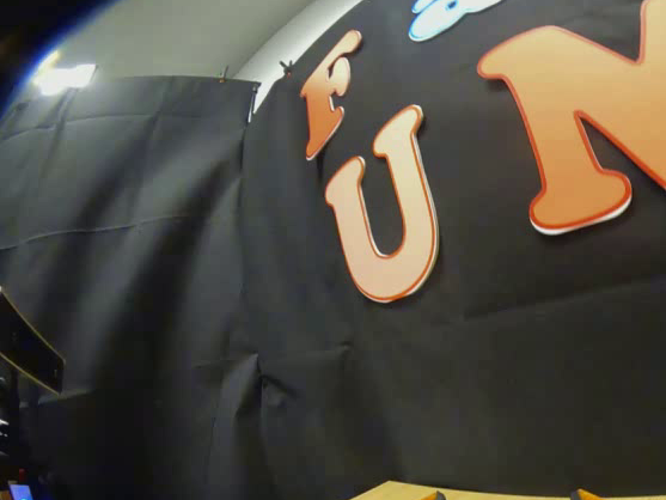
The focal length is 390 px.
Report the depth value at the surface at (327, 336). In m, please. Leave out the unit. 0.821
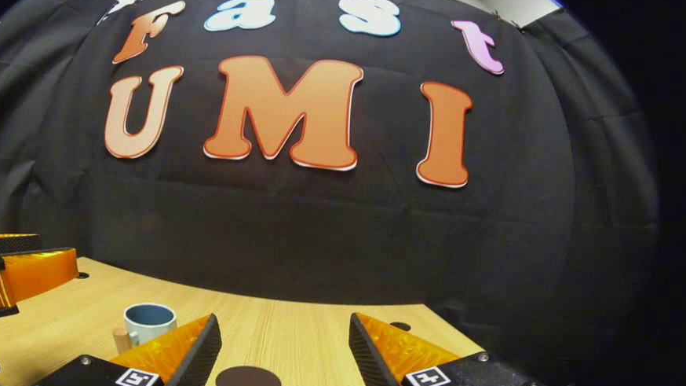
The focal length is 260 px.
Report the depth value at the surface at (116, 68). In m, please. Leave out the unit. 0.527
